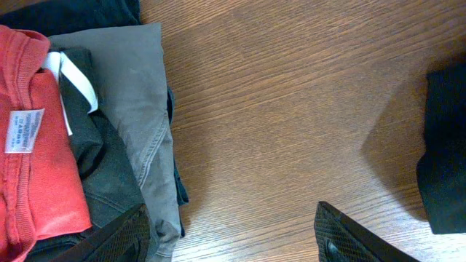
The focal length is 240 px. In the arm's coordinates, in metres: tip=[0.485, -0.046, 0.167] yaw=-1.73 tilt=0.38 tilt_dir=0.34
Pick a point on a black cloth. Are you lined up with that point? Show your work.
Black cloth: at (442, 162)
Spot straight below the gripper: (262, 143)
Error right in the picture ≈ 0.165 m
Error up in the picture ≈ -0.007 m
Picture right, in the arm's axes = (cos(yaw), sin(yaw)) = (cos(-1.73), sin(-1.73)) = (-0.159, -0.987)
Picture up, in the arm's axes = (-sin(yaw), cos(yaw)) = (0.987, -0.159)
Move = error right · picture right + error up · picture up = 0.165 · (-0.159, -0.987) + (-0.007) · (0.987, -0.159) = (-0.033, -0.162) m
Goal = tip + move = (0.485, -0.046) + (-0.033, -0.162) = (0.452, -0.208) m
Distance to move = √((-0.033)² + (-0.162)²) = 0.165 m
Lined up (within 0.02 m)? 0.165 ≥ 0.02, so no
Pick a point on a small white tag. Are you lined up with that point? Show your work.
Small white tag: at (25, 119)
Spot straight below the gripper: (262, 143)
Error right in the picture ≈ -0.177 m
Error up in the picture ≈ 0.030 m
Picture right, in the arm's axes = (cos(yaw), sin(yaw)) = (cos(-1.73), sin(-1.73)) = (-0.159, -0.987)
Picture up, in the arm's axes = (-sin(yaw), cos(yaw)) = (0.987, -0.159)
Move = error right · picture right + error up · picture up = -0.177 · (-0.159, -0.987) + 0.030 · (0.987, -0.159) = (0.058, 0.170) m
Goal = tip + move = (0.485, -0.046) + (0.058, 0.170) = (0.543, 0.124) m
Distance to move = √(0.058² + 0.170²) = 0.180 m
Lined up (within 0.02 m)? 0.180 ≥ 0.02, so no
